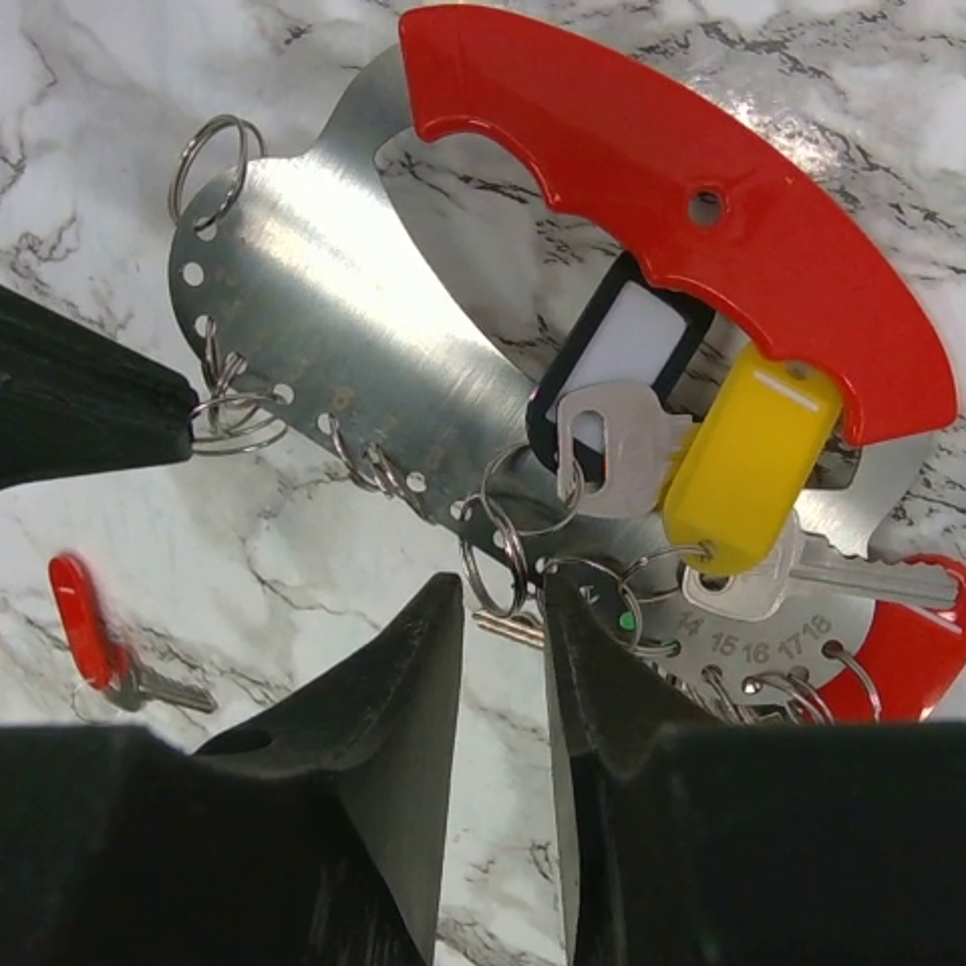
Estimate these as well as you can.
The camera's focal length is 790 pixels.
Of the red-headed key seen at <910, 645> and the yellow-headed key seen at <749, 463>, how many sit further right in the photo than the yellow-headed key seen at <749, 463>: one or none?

one

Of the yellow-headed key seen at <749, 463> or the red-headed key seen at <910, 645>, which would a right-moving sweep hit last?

the red-headed key

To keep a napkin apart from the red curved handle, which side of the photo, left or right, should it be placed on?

left

